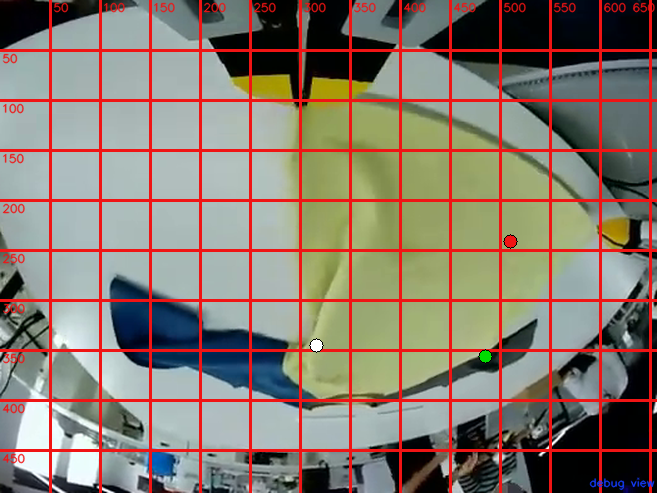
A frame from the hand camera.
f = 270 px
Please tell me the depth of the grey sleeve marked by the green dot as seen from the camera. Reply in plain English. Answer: That's 36.4 centimeters.
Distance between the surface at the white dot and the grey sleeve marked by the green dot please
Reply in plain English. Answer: Straight line: 32.0 centimeters.
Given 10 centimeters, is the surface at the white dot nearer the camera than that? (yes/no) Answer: no
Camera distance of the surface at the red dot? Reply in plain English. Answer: Its depth is about 19.9 centimeters.
